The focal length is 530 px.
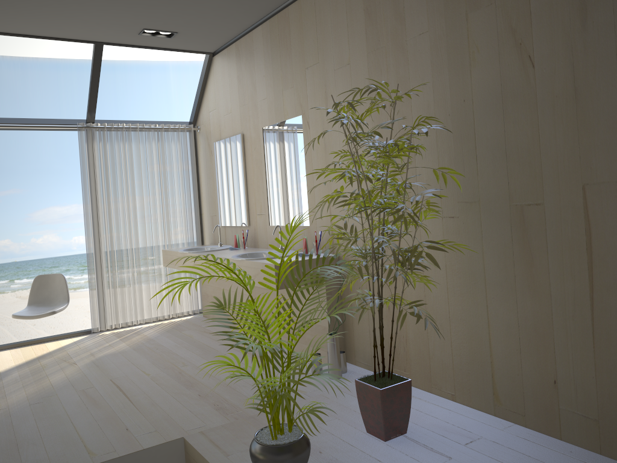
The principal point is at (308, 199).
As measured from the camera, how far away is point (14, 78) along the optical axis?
556 inches

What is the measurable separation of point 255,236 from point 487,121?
274 cm

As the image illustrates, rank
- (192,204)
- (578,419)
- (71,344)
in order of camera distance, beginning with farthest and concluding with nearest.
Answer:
(192,204) → (71,344) → (578,419)

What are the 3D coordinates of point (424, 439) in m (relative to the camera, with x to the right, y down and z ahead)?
(0.56, 1.15, 2.56)

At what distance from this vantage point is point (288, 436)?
7.32 ft

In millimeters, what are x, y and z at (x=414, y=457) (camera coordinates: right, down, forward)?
(473, 1155, 2386)

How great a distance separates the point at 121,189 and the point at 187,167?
2.44 feet

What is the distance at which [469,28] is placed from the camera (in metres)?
2.75

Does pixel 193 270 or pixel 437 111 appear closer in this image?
pixel 437 111

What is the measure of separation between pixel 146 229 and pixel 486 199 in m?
3.90

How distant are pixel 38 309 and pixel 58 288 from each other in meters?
0.24

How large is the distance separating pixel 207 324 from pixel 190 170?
1686mm

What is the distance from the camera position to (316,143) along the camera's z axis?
4001 mm

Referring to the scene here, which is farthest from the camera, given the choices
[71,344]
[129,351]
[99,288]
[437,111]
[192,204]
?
[192,204]

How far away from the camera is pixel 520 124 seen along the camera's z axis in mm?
2533

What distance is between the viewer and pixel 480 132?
8.97 feet

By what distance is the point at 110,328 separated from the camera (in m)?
5.34

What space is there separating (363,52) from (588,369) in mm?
2224

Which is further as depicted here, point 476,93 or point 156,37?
point 156,37

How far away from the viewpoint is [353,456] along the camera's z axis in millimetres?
2437

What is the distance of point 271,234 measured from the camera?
4.67 metres

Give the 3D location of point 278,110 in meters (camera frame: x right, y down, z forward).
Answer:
(-0.25, -0.74, 4.44)

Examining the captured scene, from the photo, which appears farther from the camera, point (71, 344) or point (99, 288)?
point (99, 288)
